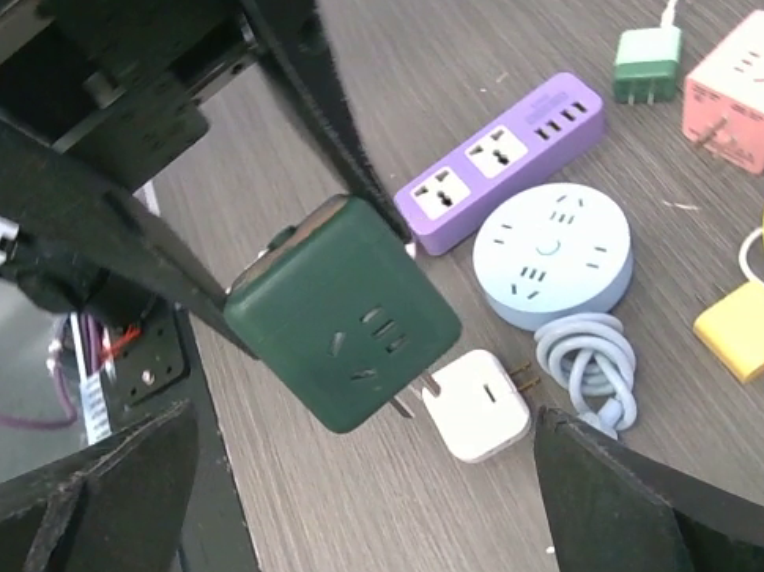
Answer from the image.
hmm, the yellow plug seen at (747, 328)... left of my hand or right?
That's right.
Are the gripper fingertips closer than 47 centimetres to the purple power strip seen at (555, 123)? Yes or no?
Yes.
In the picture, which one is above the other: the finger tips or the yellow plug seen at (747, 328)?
In the picture, the yellow plug seen at (747, 328) is above the finger tips.
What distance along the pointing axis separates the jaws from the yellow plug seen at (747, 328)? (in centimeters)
Estimated 14.3 centimetres.
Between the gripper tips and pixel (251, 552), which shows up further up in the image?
The gripper tips are further up in the image.
